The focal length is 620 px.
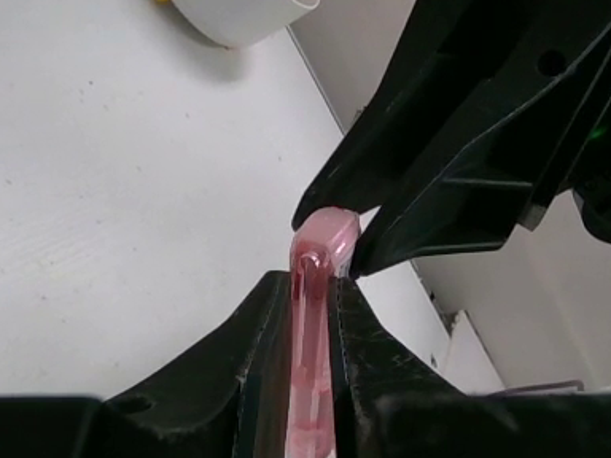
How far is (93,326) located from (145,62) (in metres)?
0.219

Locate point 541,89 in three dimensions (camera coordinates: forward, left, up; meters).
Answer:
(0.167, -0.065, 0.038)

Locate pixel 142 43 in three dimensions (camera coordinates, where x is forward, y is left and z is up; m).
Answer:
(0.472, 0.123, 0.140)

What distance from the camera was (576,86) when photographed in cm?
18.5

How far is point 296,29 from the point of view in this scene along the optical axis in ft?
2.629

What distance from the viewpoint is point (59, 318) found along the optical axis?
1.049 ft

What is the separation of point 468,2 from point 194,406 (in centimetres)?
15.0

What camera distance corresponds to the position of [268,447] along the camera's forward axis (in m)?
0.082

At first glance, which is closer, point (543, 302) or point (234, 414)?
point (234, 414)

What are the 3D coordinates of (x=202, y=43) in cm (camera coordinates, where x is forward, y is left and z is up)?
(54.8, 9.0, 16.3)

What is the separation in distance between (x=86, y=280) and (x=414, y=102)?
0.234 meters

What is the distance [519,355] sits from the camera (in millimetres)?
847

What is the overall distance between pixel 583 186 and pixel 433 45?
14.0cm

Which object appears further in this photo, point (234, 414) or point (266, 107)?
point (266, 107)

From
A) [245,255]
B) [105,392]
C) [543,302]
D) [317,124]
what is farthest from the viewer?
[543,302]

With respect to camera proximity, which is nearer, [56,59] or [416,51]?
[416,51]

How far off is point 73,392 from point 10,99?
16.3 centimetres

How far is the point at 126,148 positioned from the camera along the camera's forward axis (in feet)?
1.348

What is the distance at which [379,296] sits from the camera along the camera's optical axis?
654mm

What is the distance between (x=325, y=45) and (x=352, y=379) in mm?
757

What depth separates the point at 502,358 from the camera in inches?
33.86

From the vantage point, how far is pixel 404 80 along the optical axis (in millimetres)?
174

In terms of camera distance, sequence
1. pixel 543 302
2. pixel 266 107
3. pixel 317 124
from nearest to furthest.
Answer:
pixel 266 107, pixel 317 124, pixel 543 302
